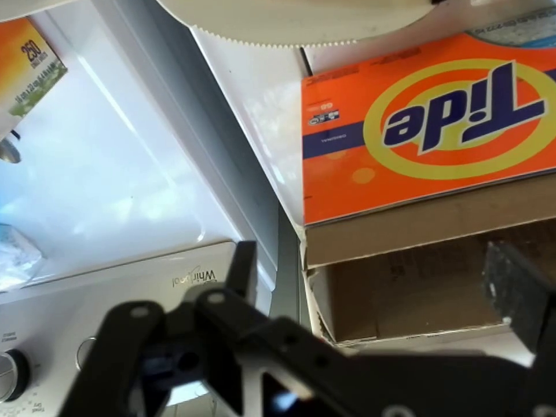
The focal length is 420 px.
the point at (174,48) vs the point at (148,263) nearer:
The point at (174,48)
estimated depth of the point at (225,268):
22 inches
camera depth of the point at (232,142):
24 inches
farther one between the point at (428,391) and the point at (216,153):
The point at (216,153)
